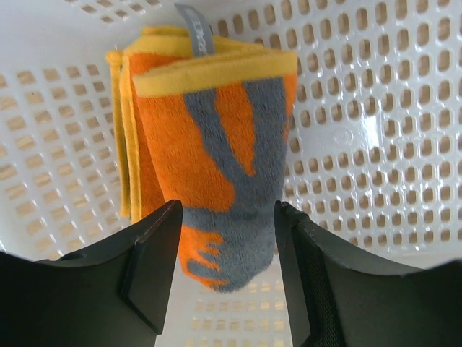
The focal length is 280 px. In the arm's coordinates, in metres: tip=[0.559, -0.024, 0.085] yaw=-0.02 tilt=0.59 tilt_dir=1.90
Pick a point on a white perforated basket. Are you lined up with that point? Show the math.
White perforated basket: at (374, 168)
Spot straight below the gripper: (227, 206)
Gap right in the image ~ 0.085 m
Gap up in the image ~ 0.010 m
Image right, in the arm's axes = (cos(yaw), sin(yaw)) = (cos(-0.02), sin(-0.02)) = (1.000, -0.020)
Image up, in the arm's axes = (-sin(yaw), cos(yaw)) = (0.020, 1.000)
Move = gap right * image right + gap up * image up = 0.085 * (1.000, -0.020) + 0.010 * (0.020, 1.000) = (0.085, 0.008) m
Goal = tip + move = (0.559, -0.024) + (0.085, 0.008) = (0.644, -0.016) m
Distance to move = sqrt(0.085**2 + 0.008**2) = 0.085 m
Lined up (within 0.02 m)? 0.085 >= 0.02, so no
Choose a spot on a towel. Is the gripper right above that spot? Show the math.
Towel: at (209, 116)
Spot straight below the gripper: (227, 206)
Gap right in the image ~ -0.007 m
Gap up in the image ~ 0.048 m
Image right, in the arm's axes = (cos(yaw), sin(yaw)) = (cos(-0.02), sin(-0.02)) = (1.000, -0.020)
Image up, in the arm's axes = (-sin(yaw), cos(yaw)) = (0.020, 1.000)
Move = gap right * image right + gap up * image up = -0.007 * (1.000, -0.020) + 0.048 * (0.020, 1.000) = (-0.006, 0.048) m
Goal = tip + move = (0.559, -0.024) + (-0.006, 0.048) = (0.553, 0.024) m
Distance to move = sqrt((-0.006)**2 + 0.048**2) = 0.048 m
Lined up (within 0.02 m)? 0.048 >= 0.02, so no
